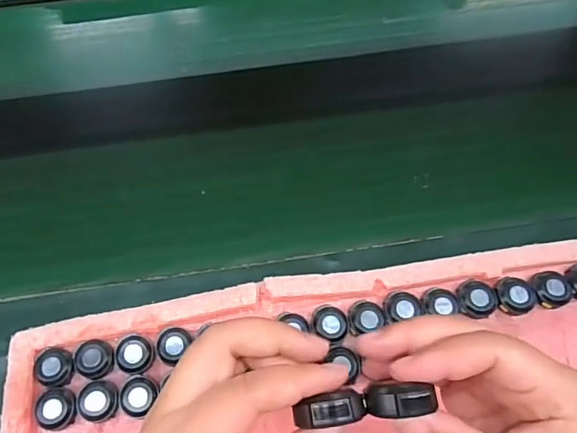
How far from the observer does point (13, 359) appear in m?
0.352

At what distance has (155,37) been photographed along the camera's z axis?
23.29 inches

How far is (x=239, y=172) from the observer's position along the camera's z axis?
565 millimetres

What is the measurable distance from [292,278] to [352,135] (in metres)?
0.230

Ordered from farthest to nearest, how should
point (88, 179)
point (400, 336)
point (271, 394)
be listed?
point (88, 179), point (400, 336), point (271, 394)

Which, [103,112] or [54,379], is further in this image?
[103,112]

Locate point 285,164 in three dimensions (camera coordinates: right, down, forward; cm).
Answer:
(-0.4, -6.2, 57.0)

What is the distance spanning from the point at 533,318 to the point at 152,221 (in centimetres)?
38.0

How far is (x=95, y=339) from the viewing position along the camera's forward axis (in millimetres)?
364

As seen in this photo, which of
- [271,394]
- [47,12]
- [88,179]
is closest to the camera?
[271,394]

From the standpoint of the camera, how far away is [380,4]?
66.5 centimetres

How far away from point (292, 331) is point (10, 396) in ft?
0.856

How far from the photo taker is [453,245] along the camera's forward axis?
1.422ft

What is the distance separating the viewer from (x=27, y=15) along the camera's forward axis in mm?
595

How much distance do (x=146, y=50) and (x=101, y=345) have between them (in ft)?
1.276

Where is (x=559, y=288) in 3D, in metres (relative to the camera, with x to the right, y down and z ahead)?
(0.218, 0.058, 0.402)

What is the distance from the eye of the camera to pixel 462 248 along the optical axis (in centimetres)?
42.7

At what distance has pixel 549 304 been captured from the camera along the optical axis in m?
0.403

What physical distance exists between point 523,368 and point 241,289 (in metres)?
0.228

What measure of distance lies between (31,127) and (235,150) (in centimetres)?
57.0

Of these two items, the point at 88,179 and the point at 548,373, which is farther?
the point at 88,179

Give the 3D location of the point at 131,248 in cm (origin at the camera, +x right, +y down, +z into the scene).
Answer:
(-17.0, 3.5, 50.6)

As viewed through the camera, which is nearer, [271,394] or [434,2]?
[271,394]
